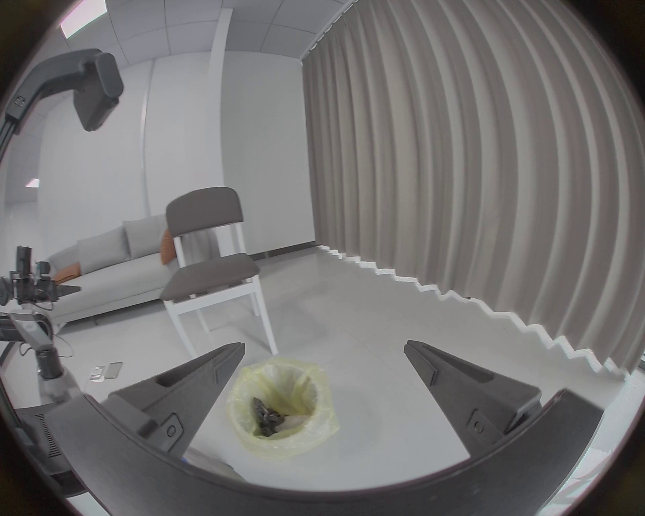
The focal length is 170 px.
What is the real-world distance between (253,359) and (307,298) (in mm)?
502

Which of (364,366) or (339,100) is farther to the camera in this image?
(339,100)

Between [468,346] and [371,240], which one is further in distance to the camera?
[371,240]

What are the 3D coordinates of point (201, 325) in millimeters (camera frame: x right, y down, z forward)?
(-653, 360, 801)

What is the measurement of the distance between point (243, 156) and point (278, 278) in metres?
1.569

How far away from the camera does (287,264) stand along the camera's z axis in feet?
5.148

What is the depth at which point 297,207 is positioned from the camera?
6.909 ft

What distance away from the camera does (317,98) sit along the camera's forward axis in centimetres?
136.2

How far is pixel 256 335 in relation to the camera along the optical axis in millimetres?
773

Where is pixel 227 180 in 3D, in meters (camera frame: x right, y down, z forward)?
(-1.086, -0.916, 1.775)

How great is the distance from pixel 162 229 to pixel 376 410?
1.728 meters

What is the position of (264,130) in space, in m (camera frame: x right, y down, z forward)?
(-0.675, -1.522, 1.717)

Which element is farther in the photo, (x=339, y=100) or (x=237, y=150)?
(x=237, y=150)

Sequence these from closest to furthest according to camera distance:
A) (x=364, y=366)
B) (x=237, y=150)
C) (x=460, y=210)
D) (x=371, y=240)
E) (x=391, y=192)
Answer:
(x=364, y=366) → (x=460, y=210) → (x=391, y=192) → (x=371, y=240) → (x=237, y=150)

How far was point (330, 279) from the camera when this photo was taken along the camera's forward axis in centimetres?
129.8

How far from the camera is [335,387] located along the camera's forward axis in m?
0.545

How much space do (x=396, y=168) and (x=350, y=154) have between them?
450 millimetres

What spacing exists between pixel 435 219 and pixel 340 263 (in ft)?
2.832

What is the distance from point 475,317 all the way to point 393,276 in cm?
66.0

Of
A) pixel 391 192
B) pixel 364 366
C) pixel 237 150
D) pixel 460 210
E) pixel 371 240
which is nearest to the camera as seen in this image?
pixel 364 366

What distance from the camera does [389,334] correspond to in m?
0.773

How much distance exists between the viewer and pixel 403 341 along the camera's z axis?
730 millimetres

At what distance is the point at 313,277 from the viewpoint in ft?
4.336
